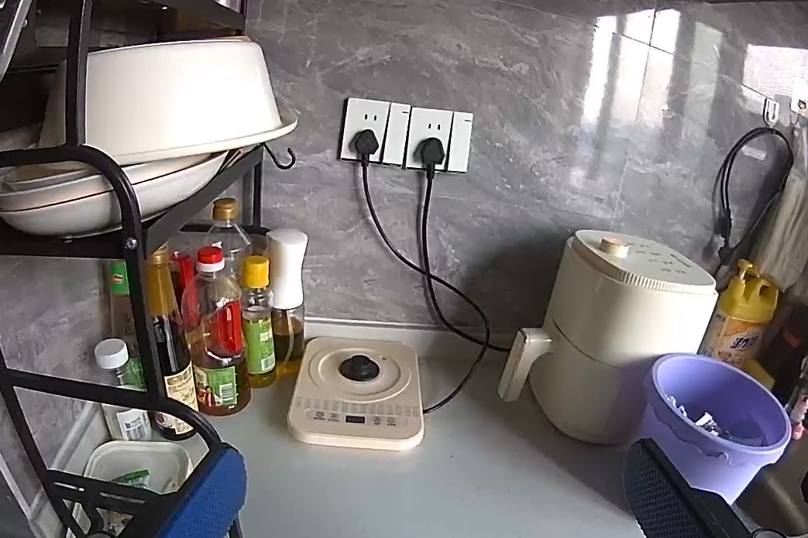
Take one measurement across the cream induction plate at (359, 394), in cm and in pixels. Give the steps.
Actual size ≈ 17.0 cm
Edge pixels: (294, 388), (421, 398)
Apparent size = √((421 - 294)² + (398 - 388)²) = 127 px
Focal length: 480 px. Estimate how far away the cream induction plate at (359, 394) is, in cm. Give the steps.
Distance from the camera = focal length · actual size / apparent size = 480 · 17.0 / 127 = 64.3 cm
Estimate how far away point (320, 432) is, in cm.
54.2
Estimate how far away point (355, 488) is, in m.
0.507
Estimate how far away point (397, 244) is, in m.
0.694
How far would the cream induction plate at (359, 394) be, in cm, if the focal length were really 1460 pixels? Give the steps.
Distance from the camera = focal length · actual size / apparent size = 1460 · 17.0 / 127 = 195.4 cm
